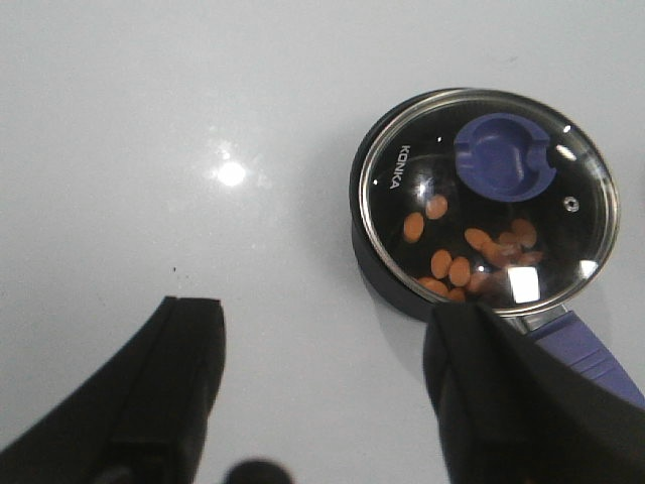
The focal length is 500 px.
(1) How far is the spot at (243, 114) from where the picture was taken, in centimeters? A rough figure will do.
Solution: 47 centimeters
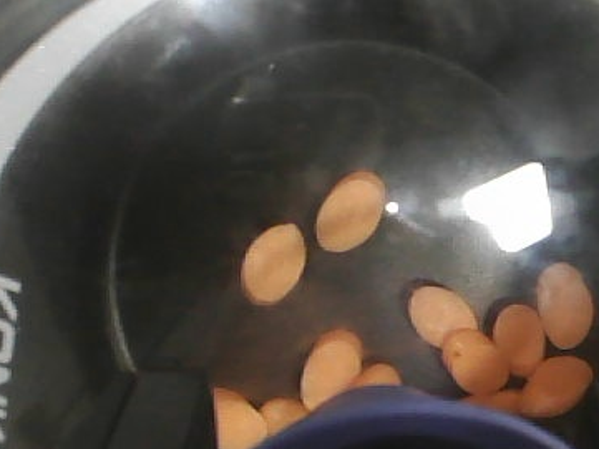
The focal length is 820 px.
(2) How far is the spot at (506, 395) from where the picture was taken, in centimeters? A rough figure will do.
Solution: 25 centimeters
